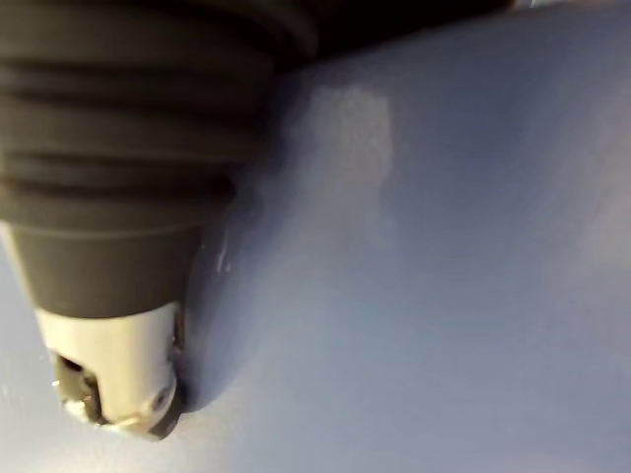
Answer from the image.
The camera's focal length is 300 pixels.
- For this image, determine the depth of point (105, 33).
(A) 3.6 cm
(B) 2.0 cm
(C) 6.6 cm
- C
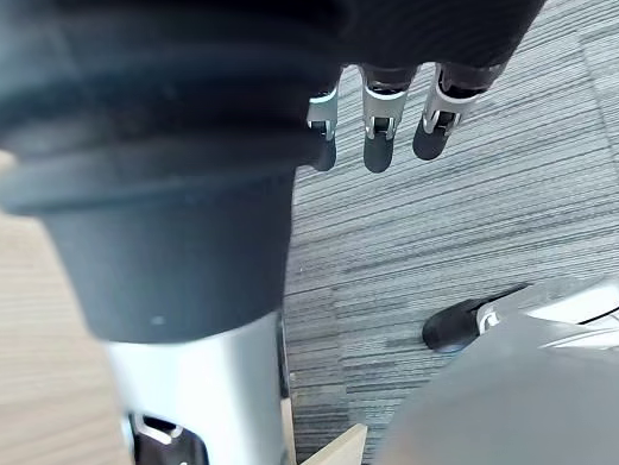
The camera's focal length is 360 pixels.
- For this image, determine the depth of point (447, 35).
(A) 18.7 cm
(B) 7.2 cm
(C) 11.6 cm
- B
